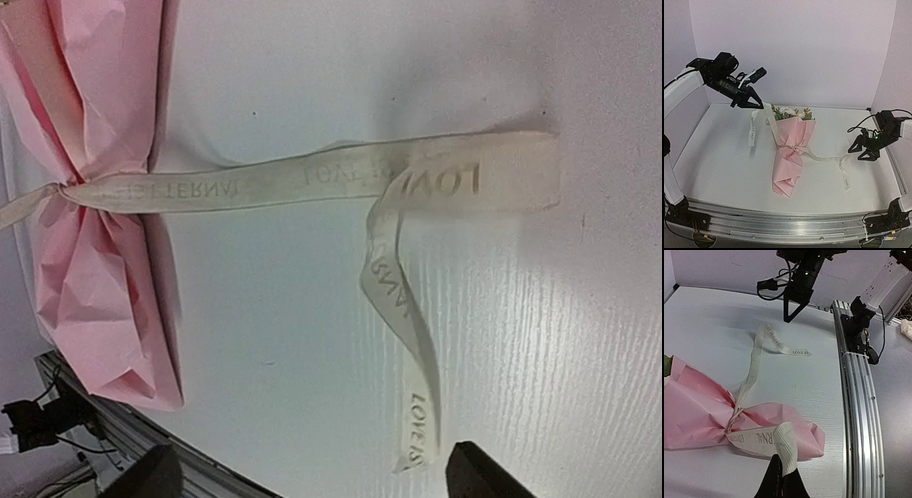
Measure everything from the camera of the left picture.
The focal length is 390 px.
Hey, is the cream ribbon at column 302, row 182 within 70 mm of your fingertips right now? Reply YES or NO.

NO

